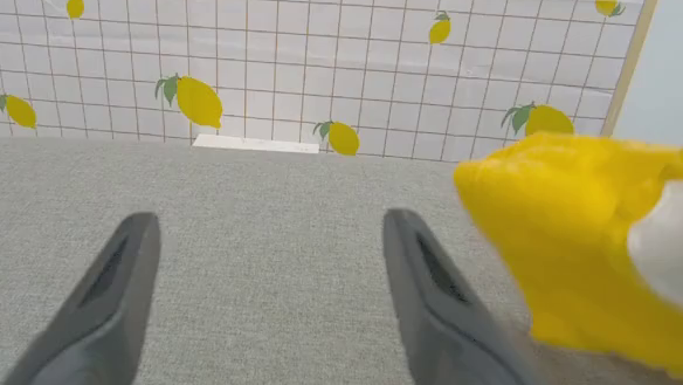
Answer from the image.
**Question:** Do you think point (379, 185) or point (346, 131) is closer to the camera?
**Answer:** point (379, 185)

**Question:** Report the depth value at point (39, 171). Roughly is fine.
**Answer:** 40cm

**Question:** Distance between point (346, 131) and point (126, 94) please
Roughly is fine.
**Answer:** 39cm

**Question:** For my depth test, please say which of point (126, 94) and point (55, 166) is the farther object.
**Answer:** point (126, 94)

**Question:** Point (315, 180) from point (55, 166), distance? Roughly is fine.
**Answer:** 20cm

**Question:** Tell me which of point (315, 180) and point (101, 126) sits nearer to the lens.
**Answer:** point (315, 180)

